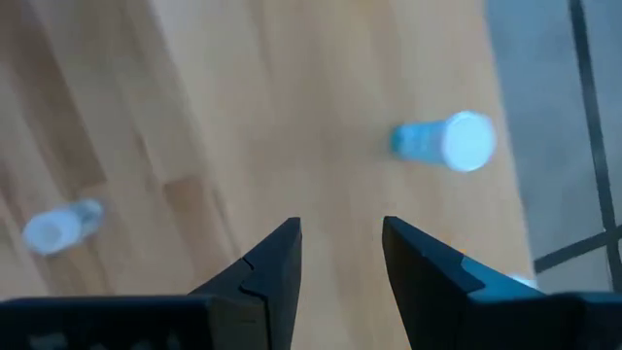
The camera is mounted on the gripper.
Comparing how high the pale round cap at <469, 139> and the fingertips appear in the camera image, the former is higher.
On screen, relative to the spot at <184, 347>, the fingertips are higher.
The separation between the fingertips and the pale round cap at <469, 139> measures 3 in.
